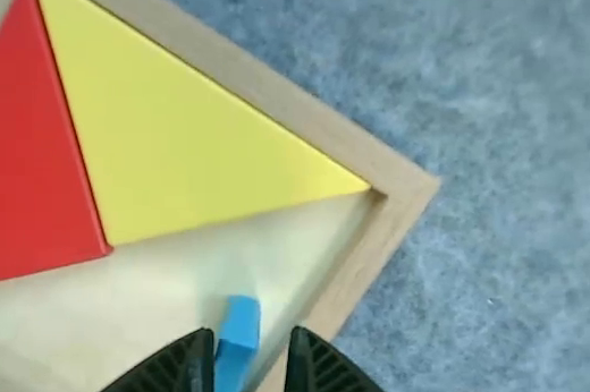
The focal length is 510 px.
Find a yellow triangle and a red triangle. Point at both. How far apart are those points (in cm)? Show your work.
Yellow triangle: pixel (179, 154), depth ~ 12.6 cm
Red triangle: pixel (2, 209), depth ~ 13.0 cm
Offset across the image ~ 4.7 cm
Depth offset = 13.0 - 12.6 = 0.4 cm
Straight-line distance = sqrt(offset across the image**2 + depth offset**2) = sqrt(4.7**2 + 0.4**2) = 4.7 cm
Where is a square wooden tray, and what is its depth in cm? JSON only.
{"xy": [20, 349], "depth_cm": 14.6}
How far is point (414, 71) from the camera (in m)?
0.132
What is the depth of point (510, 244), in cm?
14.0
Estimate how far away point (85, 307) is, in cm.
14.3
